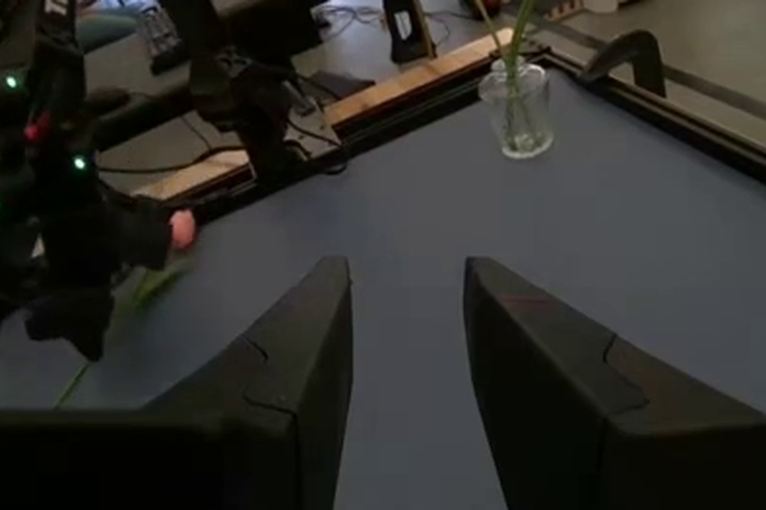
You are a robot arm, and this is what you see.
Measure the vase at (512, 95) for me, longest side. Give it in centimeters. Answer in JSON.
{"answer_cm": 8}

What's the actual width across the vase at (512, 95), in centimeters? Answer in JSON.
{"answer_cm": 6}

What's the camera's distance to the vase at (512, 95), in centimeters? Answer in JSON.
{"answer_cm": 63}

